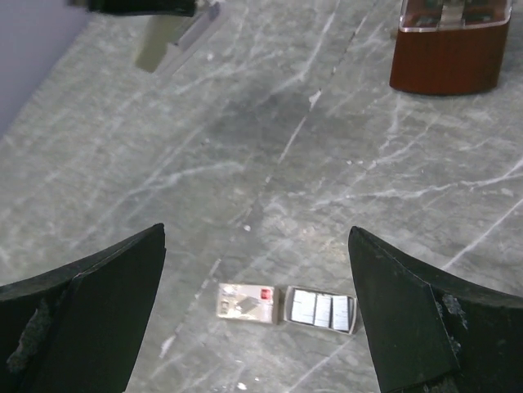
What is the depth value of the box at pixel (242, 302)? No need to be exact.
29 centimetres.
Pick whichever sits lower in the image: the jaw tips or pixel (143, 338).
Pixel (143, 338).
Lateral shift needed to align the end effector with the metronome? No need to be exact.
Right 15 centimetres.
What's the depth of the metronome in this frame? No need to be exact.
26 centimetres.
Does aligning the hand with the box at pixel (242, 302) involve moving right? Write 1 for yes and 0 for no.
0
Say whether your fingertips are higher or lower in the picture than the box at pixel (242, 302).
Higher.
